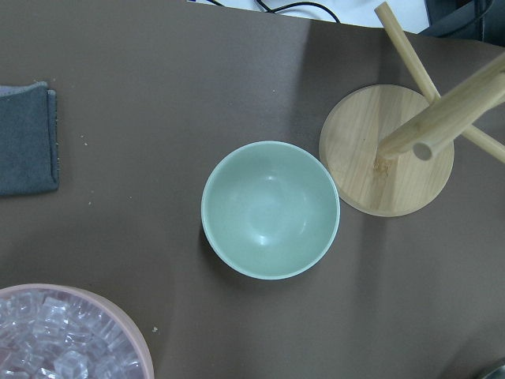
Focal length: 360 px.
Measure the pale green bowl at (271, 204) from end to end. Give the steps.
Actual size ≈ 13.4 cm
Endpoints: (270, 141), (270, 279)
Apparent size = 279 − 141 = 138 px
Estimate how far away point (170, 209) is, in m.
0.411
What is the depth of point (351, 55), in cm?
43.2
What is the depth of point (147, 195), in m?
0.412
